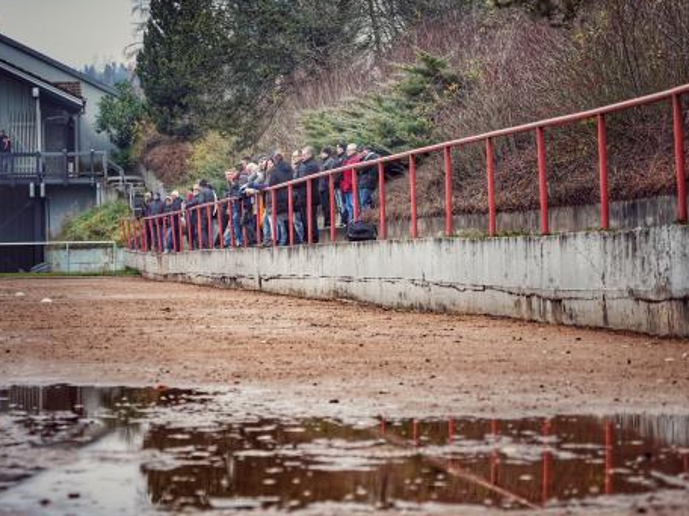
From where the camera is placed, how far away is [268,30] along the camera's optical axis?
59.8 meters

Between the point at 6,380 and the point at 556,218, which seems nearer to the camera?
the point at 6,380

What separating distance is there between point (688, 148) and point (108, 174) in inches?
2140

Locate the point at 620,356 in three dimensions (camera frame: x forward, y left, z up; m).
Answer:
(11.71, -2.06, -0.74)

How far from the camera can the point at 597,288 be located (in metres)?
14.9

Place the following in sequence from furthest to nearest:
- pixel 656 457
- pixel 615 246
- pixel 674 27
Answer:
pixel 674 27 → pixel 615 246 → pixel 656 457

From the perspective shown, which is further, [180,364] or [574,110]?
[574,110]

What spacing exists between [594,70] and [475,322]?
676cm

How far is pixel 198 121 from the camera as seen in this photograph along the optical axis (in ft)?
213

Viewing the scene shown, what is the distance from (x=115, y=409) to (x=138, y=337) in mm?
6489

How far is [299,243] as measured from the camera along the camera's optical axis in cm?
2758

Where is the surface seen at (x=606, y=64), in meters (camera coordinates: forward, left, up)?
(21.79, -3.64, 2.70)

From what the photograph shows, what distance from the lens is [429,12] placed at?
49.5m

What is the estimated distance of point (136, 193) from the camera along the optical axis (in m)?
65.1

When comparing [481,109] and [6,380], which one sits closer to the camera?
[6,380]

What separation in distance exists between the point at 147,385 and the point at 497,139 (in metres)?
15.4

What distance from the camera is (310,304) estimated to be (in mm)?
23055

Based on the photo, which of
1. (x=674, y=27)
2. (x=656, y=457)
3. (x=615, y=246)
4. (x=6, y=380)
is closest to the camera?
(x=656, y=457)

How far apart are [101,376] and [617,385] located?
3.61 m

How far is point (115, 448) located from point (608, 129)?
1389cm

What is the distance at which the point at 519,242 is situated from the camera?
16.8m

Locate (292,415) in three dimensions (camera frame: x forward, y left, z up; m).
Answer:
(8.37, 0.28, -0.85)

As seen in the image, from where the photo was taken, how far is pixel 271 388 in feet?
32.3
